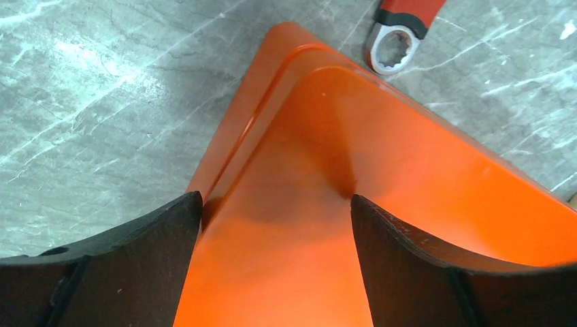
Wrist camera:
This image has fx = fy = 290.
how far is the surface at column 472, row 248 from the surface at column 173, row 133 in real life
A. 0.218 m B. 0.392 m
A
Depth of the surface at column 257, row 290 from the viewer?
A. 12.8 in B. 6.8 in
B
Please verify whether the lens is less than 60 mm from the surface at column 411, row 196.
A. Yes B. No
B
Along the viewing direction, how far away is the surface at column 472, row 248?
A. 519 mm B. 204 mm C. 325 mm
B
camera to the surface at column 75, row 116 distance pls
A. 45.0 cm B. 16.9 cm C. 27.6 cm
B
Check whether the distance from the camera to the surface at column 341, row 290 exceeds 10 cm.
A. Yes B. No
A
